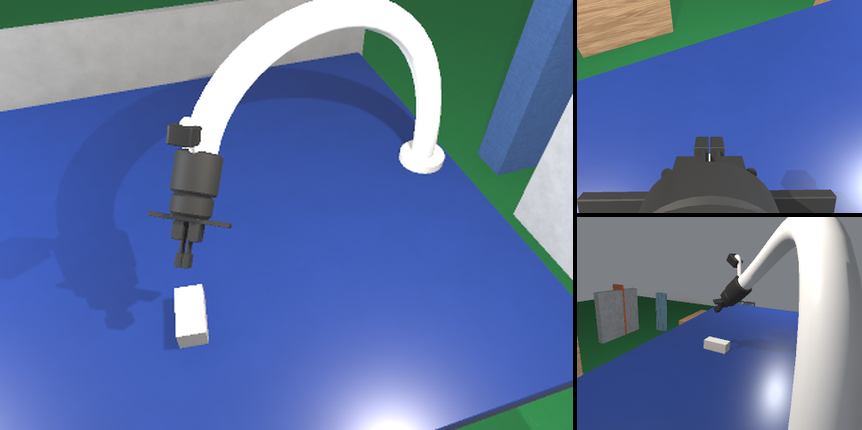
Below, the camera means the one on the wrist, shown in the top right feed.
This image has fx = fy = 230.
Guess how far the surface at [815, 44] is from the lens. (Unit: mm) roughly 450 mm
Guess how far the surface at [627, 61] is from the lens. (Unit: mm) roughly 1434 mm
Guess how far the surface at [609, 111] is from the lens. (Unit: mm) roughly 335 mm
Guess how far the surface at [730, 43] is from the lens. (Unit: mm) roughly 433 mm
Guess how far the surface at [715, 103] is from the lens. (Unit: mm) roughly 356 mm
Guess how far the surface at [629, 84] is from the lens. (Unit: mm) roughly 364 mm
